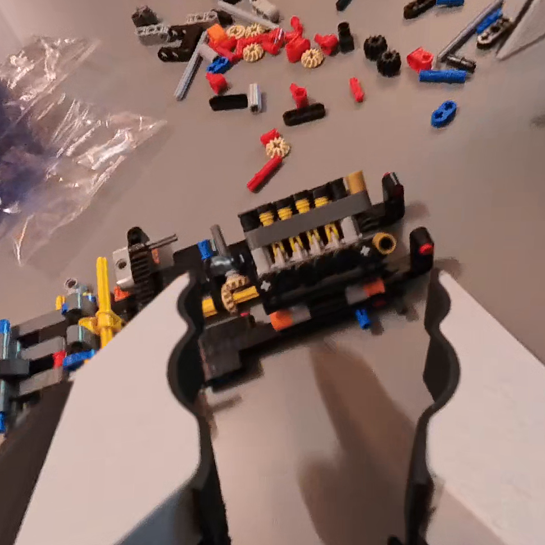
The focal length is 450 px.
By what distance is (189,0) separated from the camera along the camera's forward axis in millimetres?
342

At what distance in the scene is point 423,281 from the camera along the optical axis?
0.637 feet

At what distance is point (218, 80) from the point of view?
0.923 feet

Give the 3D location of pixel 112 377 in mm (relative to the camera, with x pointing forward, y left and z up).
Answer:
(92, 31, -22)

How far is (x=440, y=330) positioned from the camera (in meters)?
0.098

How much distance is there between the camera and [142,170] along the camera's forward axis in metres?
0.274

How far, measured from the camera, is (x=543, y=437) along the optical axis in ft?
0.231

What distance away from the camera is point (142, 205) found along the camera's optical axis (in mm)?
261

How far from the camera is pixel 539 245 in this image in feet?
0.614

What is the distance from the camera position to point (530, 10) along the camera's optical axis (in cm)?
17.7

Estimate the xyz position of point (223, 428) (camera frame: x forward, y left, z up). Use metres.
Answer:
(0.187, 0.019, -0.067)
